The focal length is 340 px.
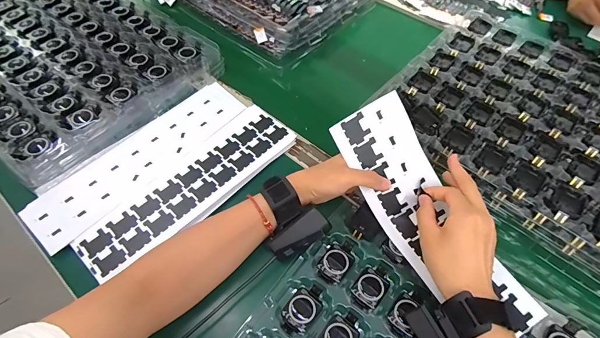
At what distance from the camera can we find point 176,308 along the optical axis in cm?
34.3

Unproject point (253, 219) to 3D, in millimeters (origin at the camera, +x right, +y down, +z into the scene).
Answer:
(-51, 56, 372)

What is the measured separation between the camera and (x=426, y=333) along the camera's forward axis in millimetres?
329

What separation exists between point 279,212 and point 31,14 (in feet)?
1.936

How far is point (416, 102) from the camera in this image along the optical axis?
0.480 m

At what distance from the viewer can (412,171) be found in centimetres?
38.3

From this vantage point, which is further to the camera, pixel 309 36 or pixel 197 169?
pixel 309 36

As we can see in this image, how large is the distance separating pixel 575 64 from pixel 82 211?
2.455 ft

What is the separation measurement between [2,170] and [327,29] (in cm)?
55.4

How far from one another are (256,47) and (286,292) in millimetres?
460

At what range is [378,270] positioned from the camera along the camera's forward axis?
384mm

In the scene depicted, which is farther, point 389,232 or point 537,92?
point 537,92

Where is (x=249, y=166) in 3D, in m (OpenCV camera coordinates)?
(-0.069, -0.003, 0.462)

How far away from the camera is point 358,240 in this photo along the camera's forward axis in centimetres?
39.7

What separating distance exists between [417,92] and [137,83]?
1.358 feet

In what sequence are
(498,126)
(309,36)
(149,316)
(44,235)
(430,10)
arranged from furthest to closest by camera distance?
(430,10), (309,36), (498,126), (44,235), (149,316)

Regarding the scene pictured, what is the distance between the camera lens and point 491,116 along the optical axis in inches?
18.60

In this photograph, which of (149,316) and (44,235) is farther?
(44,235)

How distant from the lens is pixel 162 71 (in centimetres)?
53.0

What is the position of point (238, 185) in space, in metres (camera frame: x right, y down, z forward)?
(-0.081, 0.021, 0.446)

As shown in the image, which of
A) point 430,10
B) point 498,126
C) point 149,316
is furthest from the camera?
point 430,10

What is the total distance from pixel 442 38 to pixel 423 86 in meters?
0.143

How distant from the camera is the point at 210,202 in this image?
0.429 metres
